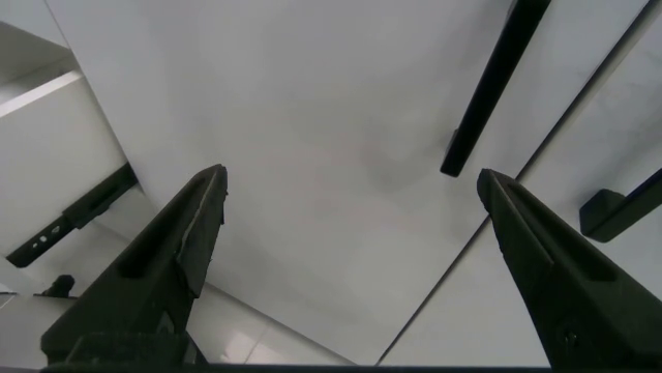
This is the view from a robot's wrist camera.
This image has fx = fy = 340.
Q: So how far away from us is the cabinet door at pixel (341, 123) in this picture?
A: 25.3 cm.
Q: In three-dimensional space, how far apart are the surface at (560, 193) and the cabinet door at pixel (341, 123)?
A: 15.0 cm.
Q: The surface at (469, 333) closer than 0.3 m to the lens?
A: No.
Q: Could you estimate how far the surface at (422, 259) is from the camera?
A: 31.5 cm.
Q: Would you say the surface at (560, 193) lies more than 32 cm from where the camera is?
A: No.
